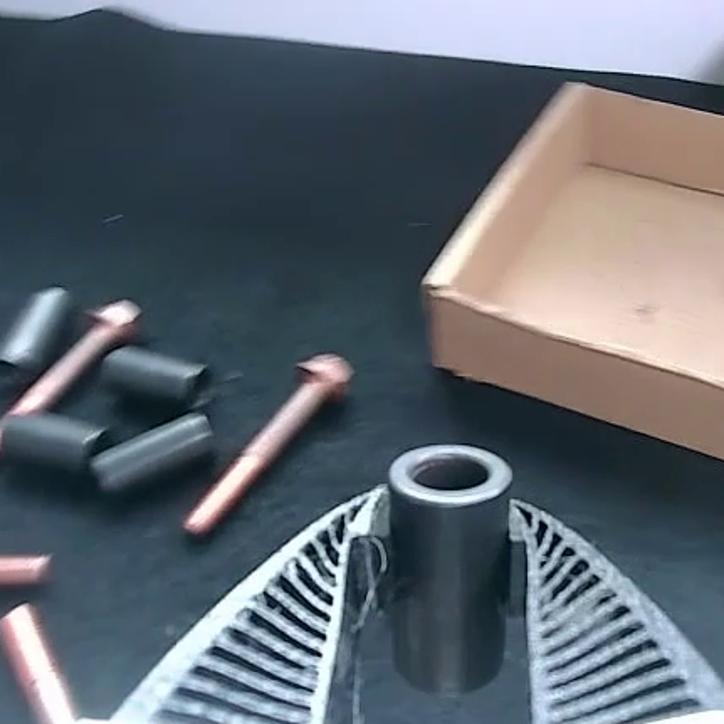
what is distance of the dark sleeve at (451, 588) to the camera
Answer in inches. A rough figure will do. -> 5 in.
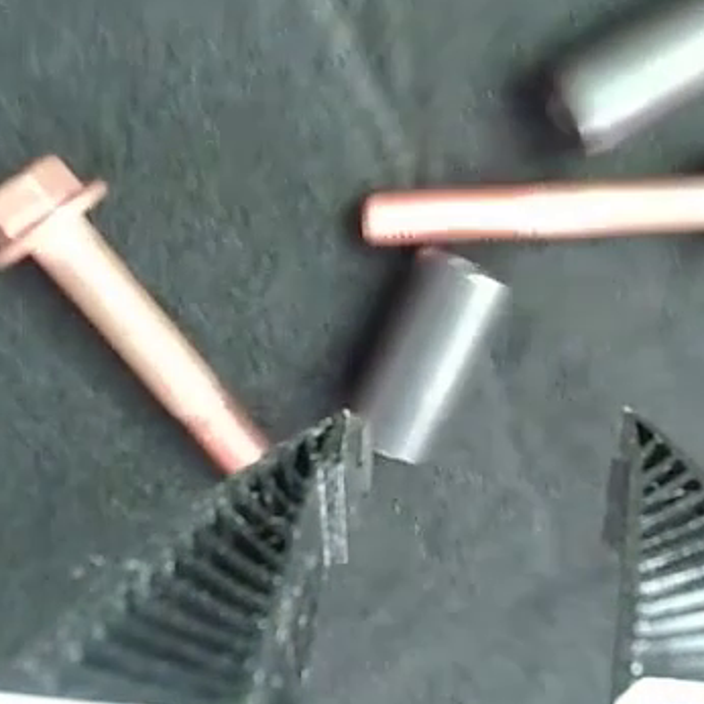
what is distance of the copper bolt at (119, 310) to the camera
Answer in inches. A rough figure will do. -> 7 in.
